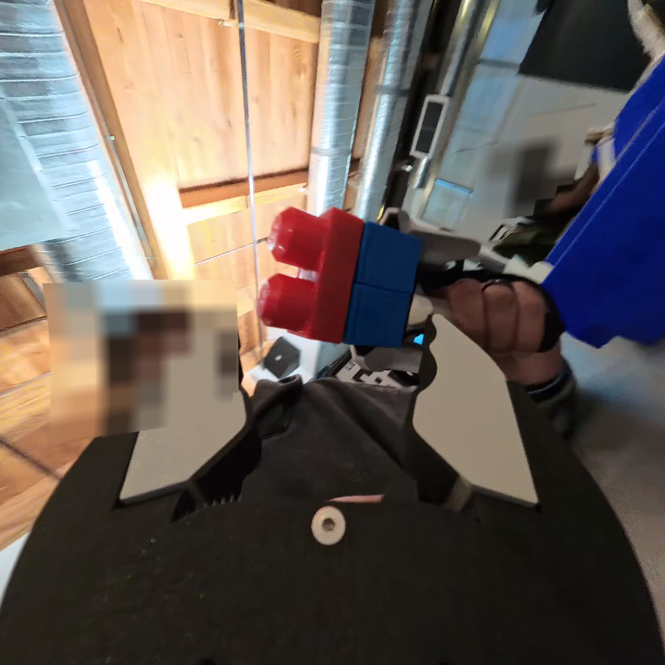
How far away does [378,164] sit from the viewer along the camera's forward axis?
10.647ft

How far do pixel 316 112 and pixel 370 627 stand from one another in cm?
331.0

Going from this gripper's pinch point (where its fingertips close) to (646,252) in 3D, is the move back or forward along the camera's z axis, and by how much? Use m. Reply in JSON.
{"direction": "forward", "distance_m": 0.082}

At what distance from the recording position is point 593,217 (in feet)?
0.76

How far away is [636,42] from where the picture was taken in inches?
90.17

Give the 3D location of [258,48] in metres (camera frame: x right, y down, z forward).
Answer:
(-0.616, -2.366, 2.323)

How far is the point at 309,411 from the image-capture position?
1.466ft

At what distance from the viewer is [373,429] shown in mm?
421

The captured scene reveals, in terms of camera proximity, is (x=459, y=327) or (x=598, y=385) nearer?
(x=459, y=327)

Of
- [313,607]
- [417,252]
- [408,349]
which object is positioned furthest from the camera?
[408,349]

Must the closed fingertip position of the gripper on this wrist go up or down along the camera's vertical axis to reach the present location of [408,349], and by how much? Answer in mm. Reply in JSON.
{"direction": "down", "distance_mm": 22}

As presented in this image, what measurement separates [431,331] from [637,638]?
84mm

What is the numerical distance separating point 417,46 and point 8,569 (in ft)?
20.06

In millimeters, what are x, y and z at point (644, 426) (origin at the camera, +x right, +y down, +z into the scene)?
(224, 67, 200)

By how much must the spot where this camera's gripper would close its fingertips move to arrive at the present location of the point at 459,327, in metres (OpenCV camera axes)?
(0.096, 0.006, 0.067)

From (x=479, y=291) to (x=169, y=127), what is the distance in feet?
9.30

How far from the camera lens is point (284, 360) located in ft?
13.60

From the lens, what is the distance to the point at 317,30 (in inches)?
92.18

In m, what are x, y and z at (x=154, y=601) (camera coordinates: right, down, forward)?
(-0.026, 0.039, 0.041)

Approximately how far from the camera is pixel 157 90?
1.98 m

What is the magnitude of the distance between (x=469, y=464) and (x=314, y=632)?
43mm

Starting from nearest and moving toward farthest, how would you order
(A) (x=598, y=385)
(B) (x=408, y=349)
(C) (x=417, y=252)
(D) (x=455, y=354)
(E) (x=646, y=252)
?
(D) (x=455, y=354) → (C) (x=417, y=252) → (B) (x=408, y=349) → (E) (x=646, y=252) → (A) (x=598, y=385)

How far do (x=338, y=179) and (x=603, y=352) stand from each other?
10.328ft

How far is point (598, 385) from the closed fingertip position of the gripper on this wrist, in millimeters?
320

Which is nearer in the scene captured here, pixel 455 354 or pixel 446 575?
pixel 446 575

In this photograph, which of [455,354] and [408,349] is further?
[408,349]

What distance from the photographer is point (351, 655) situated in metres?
0.04
